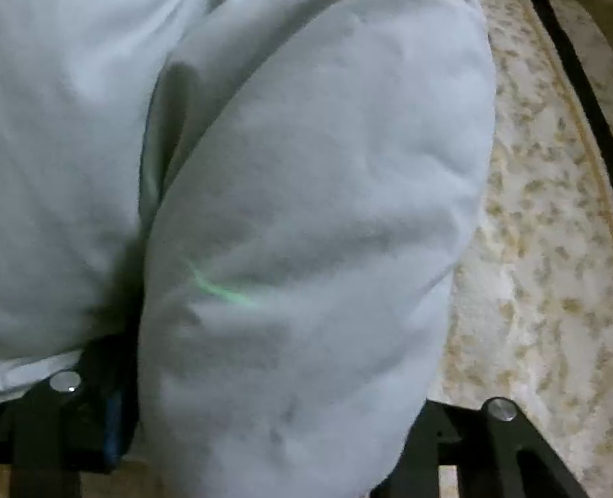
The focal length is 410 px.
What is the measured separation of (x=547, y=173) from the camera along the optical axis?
181 millimetres

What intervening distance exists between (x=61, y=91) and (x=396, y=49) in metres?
0.07

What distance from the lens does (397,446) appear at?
0.232 ft

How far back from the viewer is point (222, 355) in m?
0.07

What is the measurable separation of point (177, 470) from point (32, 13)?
10.5cm

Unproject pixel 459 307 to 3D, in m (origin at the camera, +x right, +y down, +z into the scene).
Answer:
(0.061, 0.024, 0.155)

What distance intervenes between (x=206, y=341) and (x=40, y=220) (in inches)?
1.90

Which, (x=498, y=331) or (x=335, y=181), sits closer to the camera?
(x=335, y=181)

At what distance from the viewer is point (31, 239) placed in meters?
0.08

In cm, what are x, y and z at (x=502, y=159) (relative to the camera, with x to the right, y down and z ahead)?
(10.0, -4.1, 18.7)

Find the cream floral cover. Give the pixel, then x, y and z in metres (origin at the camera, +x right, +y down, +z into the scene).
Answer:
(542, 226), at (0.111, -0.007, 0.169)

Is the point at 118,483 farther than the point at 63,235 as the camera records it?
Yes

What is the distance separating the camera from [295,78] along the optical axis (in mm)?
72

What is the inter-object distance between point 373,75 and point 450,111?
0.02 m

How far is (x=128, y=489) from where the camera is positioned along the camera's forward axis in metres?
0.12

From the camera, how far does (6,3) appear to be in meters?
0.06

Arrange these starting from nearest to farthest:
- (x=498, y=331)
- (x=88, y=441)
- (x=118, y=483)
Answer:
(x=88, y=441), (x=118, y=483), (x=498, y=331)

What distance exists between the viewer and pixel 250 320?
66 mm
